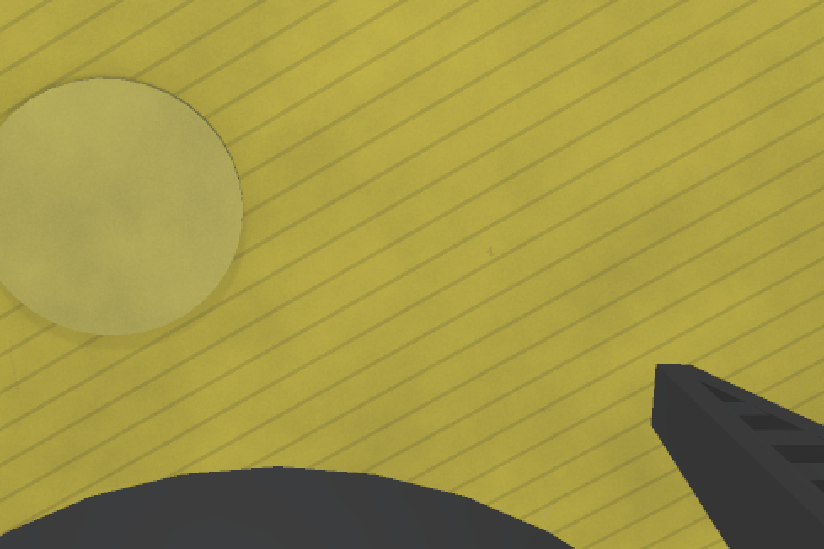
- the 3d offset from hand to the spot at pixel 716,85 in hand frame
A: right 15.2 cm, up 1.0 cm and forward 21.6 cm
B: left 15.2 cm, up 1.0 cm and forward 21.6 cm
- A: right 15.2 cm, up 1.0 cm and forward 21.6 cm
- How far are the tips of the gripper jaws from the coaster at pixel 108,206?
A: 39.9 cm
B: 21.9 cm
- B: 21.9 cm
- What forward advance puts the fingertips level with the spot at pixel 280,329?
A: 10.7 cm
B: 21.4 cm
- B: 21.4 cm
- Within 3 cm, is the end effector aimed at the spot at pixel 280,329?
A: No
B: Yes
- A: No
